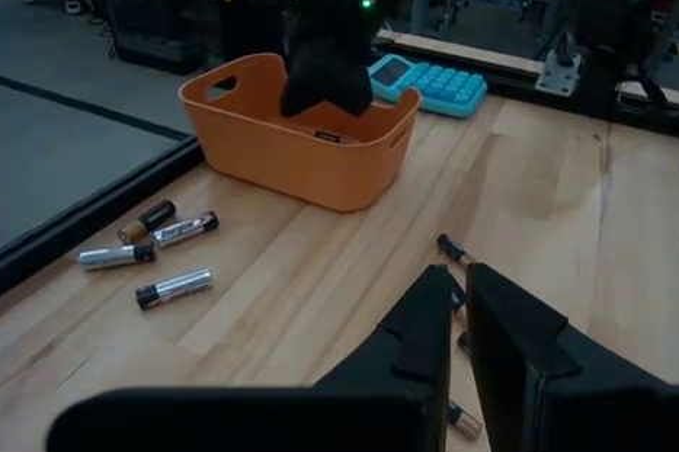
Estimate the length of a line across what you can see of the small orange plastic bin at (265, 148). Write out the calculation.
Real size ≈ 19.9 cm
Edges: (184, 101), (404, 157)
Size in pixels = √((404 - 184)² + (157 - 101)²) = 227 px
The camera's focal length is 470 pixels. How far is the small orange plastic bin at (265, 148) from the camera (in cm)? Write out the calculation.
Depth = focal length · real size / size in pixels = 470 · 19.9 / 227 = 41.2 cm
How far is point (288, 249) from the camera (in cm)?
38.3
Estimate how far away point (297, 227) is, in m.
0.406
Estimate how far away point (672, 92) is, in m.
0.692
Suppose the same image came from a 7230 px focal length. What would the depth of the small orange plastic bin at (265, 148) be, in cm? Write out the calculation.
Depth = focal length · real size / size in pixels = 7230 · 19.9 / 227 = 633.8 cm
